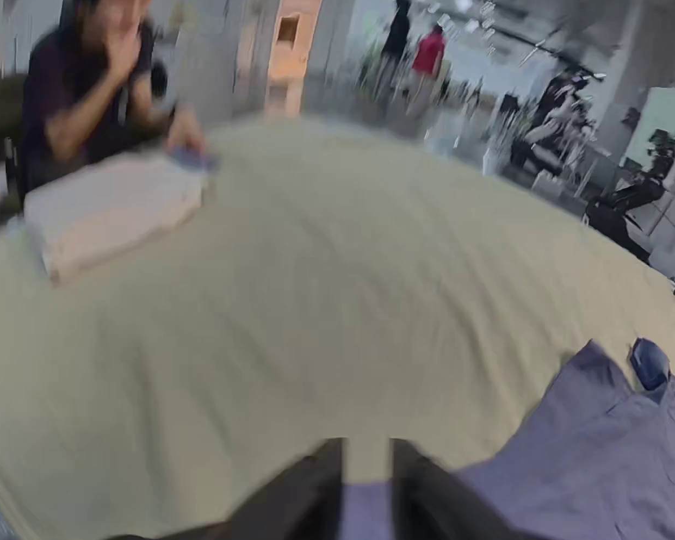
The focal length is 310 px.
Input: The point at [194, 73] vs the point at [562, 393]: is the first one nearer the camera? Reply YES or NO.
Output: NO
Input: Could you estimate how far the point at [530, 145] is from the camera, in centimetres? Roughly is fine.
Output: Maybe 311 cm.
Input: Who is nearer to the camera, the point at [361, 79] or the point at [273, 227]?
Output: The closer one is the point at [273, 227].
